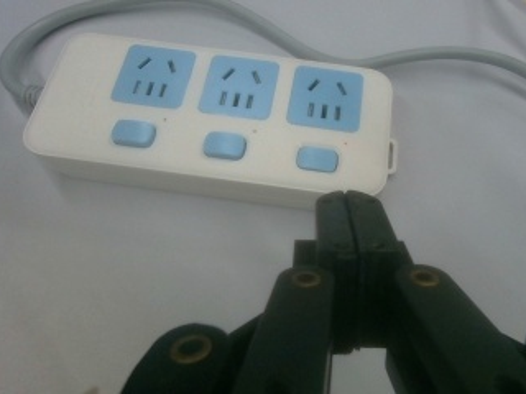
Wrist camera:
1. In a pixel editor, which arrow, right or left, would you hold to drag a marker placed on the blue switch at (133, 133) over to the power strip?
right
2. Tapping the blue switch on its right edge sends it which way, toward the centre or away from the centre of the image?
away from the centre
